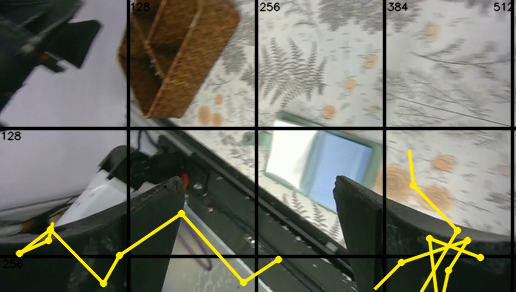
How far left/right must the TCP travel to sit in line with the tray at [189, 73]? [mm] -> Just about 125 millimeters to the left.
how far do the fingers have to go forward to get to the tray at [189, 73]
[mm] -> Close to 317 millimeters.
